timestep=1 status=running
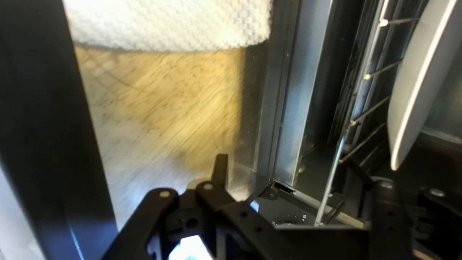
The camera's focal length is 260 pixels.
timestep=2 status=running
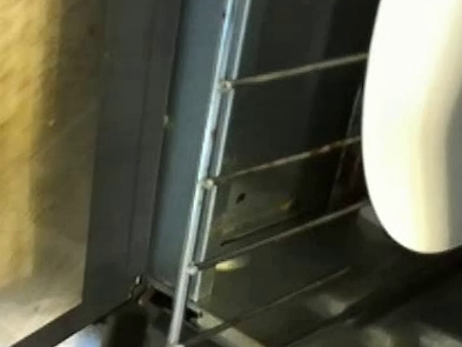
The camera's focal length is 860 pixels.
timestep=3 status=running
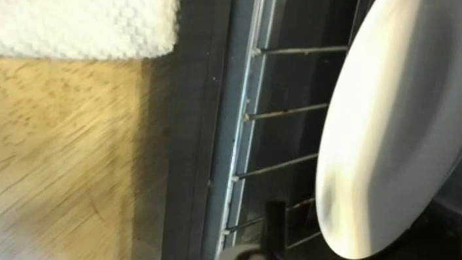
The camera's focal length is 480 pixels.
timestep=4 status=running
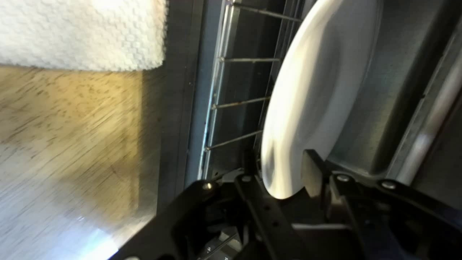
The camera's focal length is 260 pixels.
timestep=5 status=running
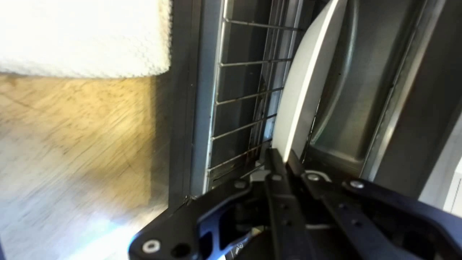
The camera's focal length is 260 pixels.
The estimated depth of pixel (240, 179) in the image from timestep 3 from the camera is 25.6 cm.
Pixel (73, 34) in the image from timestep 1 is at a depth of 11.0 cm.
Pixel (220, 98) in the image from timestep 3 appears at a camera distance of 24.6 cm.
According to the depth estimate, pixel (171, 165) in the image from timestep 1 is 19.4 cm from the camera.
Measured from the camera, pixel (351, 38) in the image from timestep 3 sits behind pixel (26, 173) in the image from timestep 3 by 7.4 cm.
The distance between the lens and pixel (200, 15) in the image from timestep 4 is 18.1 cm.
